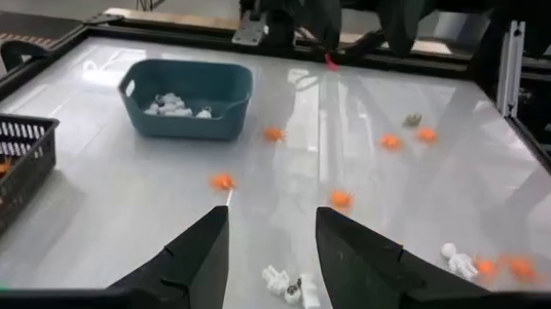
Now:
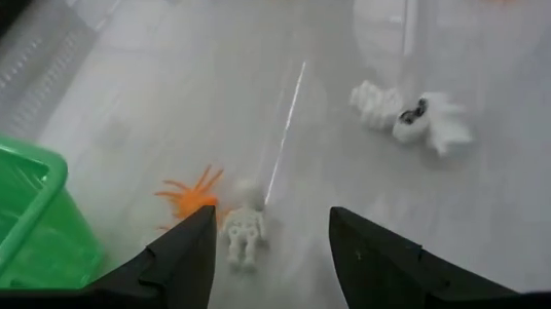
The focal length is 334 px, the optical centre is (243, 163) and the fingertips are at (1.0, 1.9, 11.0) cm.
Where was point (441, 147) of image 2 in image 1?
[307, 308]
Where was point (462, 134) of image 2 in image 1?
[316, 303]
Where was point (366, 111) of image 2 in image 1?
[270, 284]
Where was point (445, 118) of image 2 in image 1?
[309, 293]
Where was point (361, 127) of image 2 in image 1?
[267, 293]
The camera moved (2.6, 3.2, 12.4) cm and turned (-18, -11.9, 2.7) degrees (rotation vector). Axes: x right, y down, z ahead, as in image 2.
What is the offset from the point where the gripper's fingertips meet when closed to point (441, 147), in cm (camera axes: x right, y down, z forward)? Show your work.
In image 1: (307, 308)
Lens distortion: small
Without the rotation = (307, 308) rotated by (18, 11.9, -2.7) degrees = (379, 195)
Parallax in x = 379 − 441 = -62 px
Pixels from centre = 379 − 243 = 136 px
Depth = (focal length × move right − pixels from centre × move ahead) / parallax = (334 × 2.6 − 136 × 12.4) / (-62) = (868.4 − 1686.4) / (-62) = -818 / (-62) = 13.2 cm
Right of the camera = (x − centre x) × depth / focal length = (441 − 243) × 13.2 / 334 = 7.8 cm
Down from the camera = (y − centre y) × depth / focal length = (147 − 163) × 13.2 / 334 = -0.6 cm
Offset = (right, down, depth) − fingertips = (7.8, -0.6, 13.2) − (1.0, 1.9, 11.0) = (6.8, -2.5, 2.2) cm
Between the fingers? no
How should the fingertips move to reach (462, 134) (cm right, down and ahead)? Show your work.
In image 1: (316, 303)
Lens distortion: small
Without the rotation = (316, 303) rotated by (18, 11.9, -2.7) degrees = (389, 191)
Parallax in x = 389 − 462 = -73 px
Pixels from centre = 389 − 243 = 146 px
Depth = (focal length × move right − pixels from centre × move ahead) / parallax = (334 × 2.6 − 146 × 12.4) / (-73) = (868.4 − 1810.4) / (-73) = -942 / (-73) = 12.9 cm
Right of the camera = (x − centre x) × depth / focal length = (462 − 243) × 12.9 / 334 = 8.5 cm
Down from the camera = (y − centre y) × depth / focal length = (134 − 163) × 12.9 / 334 = -1.1 cm
Offset = (right, down, depth) − fingertips = (8.5, -1.1, 12.9) − (1.0, 1.9, 11.0) = (7.5, -3.0, 1.9) cm
Between the fingers? no
